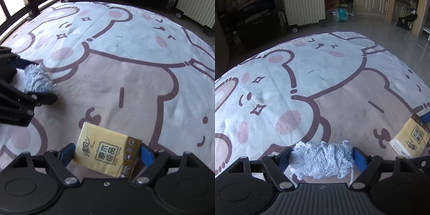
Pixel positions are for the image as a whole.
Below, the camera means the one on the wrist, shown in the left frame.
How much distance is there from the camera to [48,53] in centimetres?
23.0

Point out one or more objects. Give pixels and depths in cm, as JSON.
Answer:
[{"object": "yellow tissue pack", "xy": [107, 149], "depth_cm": 12.0}]

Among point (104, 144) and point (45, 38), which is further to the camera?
point (45, 38)

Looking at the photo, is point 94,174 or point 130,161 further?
point 94,174

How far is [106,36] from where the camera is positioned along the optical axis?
9.77 inches

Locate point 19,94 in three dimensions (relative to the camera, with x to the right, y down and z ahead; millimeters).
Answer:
(-92, -15, 103)

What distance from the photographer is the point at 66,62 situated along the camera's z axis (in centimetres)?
21.6

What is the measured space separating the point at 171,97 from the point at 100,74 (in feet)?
0.42

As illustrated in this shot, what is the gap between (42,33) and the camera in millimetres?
273

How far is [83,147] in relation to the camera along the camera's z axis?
4.81 inches

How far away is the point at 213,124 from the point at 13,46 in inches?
22.06

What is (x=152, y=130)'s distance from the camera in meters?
0.17

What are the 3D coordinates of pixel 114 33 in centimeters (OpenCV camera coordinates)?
(1.8, -17.8, 25.5)

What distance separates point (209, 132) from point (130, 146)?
0.17 meters

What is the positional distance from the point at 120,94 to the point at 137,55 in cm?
10.0

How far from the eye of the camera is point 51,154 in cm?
8.3

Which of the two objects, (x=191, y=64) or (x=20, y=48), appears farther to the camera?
(x=20, y=48)

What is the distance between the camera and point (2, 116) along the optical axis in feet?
0.27
